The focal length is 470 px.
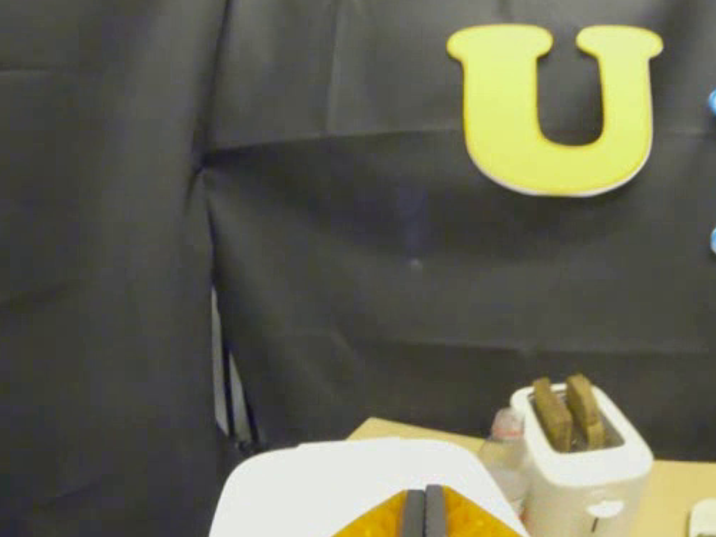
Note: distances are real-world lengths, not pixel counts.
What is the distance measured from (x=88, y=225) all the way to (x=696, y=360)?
1.090 meters

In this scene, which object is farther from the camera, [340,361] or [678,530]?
[340,361]

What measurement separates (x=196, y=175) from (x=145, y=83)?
257mm

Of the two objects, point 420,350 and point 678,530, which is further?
point 420,350

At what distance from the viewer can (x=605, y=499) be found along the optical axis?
0.367m

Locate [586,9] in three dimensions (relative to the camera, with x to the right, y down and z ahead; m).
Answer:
(0.375, -0.526, 0.603)

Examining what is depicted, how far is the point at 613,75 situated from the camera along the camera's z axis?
59.5cm

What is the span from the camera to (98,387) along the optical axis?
2.334ft

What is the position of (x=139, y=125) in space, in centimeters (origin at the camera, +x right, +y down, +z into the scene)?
(-43.4, -31.4, 78.0)

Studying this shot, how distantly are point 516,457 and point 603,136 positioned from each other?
55.8 cm

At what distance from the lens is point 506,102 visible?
2.252 feet

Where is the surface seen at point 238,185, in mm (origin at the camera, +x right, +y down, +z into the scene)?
(-256, -198, 930)

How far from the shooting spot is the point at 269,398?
1014 millimetres

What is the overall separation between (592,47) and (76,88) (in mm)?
891

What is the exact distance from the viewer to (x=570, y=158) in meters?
0.653

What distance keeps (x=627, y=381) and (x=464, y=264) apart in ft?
1.237

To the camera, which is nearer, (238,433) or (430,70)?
(430,70)

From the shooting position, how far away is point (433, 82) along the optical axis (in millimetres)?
748

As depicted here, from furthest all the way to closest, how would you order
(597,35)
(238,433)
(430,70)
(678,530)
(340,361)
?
(238,433), (340,361), (430,70), (597,35), (678,530)

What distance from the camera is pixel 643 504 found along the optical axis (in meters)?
0.470

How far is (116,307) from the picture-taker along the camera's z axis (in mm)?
760

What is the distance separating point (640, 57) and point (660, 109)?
0.352 ft

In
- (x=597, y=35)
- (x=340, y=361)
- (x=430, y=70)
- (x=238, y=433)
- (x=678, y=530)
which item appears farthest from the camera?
(x=238, y=433)
